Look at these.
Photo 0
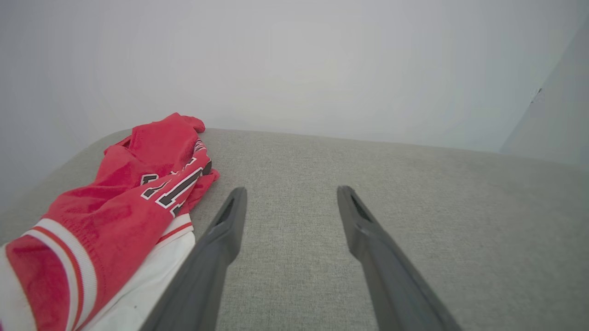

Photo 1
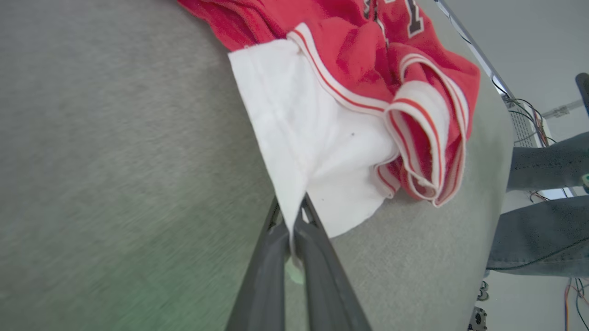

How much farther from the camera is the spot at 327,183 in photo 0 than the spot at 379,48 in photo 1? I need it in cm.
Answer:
12.3
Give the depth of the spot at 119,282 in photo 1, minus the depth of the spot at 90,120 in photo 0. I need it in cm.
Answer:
-46.2
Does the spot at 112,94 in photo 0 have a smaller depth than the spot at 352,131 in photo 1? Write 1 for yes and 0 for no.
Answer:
0
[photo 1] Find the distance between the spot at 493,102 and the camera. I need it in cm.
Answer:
37.6
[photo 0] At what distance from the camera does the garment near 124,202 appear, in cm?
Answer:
20.5
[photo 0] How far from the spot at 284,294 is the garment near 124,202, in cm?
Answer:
16.6
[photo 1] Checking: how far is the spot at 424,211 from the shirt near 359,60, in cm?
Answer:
14.6
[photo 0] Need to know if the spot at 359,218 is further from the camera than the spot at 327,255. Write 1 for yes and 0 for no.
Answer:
0
